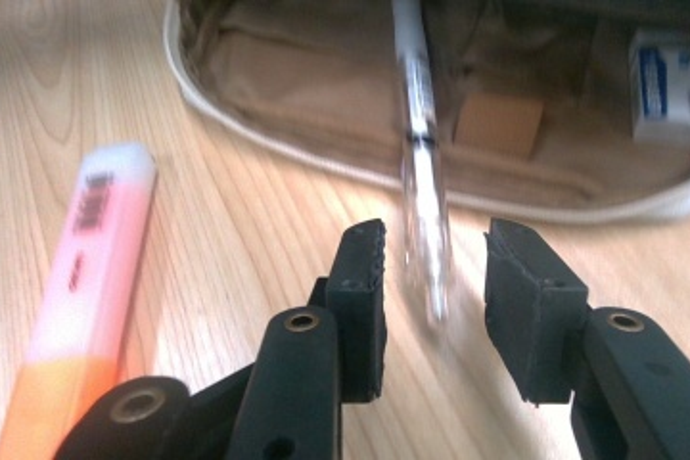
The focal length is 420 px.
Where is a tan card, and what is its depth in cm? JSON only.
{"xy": [497, 121], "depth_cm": 14.3}
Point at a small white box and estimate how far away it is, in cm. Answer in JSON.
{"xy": [667, 85], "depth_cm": 13.5}
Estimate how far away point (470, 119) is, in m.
0.145
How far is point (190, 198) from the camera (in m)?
0.158
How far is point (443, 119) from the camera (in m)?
0.152
